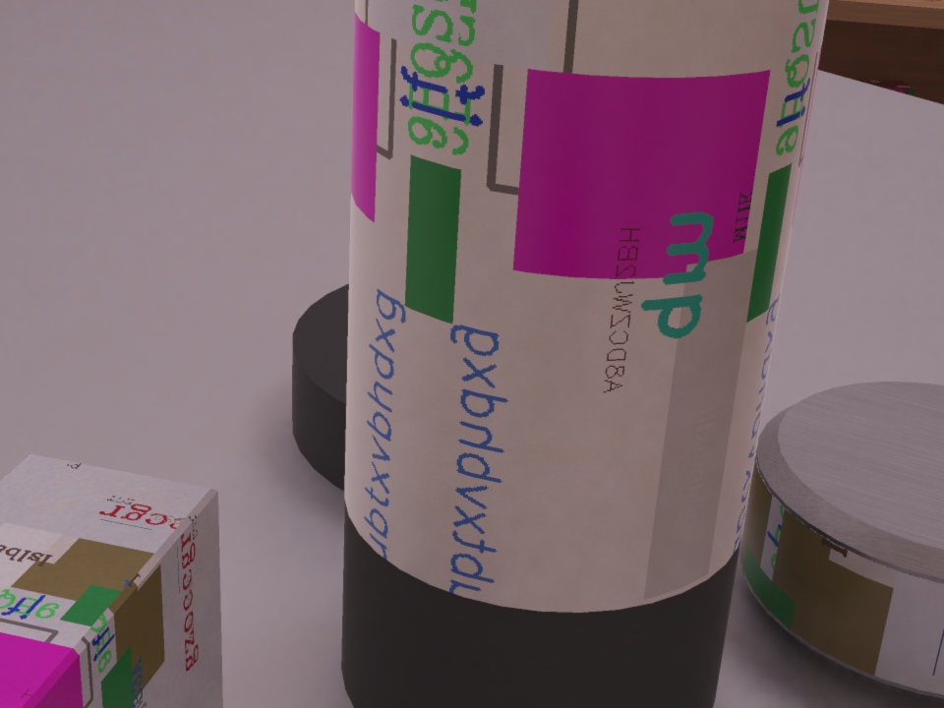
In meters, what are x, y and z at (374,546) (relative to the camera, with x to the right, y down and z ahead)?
(-0.017, 0.034, 0.251)

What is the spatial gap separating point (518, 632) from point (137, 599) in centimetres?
7.6

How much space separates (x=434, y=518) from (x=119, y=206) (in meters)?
0.318

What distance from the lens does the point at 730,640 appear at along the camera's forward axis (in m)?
0.300

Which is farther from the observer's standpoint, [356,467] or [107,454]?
[107,454]

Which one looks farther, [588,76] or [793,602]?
[793,602]

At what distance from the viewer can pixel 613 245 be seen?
21.0cm

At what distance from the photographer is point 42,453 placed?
355mm

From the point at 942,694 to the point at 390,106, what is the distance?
0.530ft

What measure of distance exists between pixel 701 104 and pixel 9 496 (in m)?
0.114

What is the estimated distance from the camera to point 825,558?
0.931 feet

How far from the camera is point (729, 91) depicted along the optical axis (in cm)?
20.5

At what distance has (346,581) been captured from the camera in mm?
269

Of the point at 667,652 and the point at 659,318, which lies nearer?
the point at 659,318

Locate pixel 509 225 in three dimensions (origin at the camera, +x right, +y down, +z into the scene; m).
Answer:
(0.006, -0.019, 0.210)

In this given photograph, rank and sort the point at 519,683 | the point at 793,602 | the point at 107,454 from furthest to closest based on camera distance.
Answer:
the point at 107,454 > the point at 793,602 > the point at 519,683

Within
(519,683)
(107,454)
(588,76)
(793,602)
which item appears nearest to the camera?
(588,76)

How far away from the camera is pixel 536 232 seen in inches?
8.26

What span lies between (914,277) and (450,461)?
0.316 meters

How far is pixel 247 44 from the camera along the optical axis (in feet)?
2.485

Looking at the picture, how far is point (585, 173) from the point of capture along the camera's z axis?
0.205 metres

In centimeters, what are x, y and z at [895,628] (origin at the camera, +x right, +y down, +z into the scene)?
(8.3, 5.4, 27.8)

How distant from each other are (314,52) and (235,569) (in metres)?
0.484
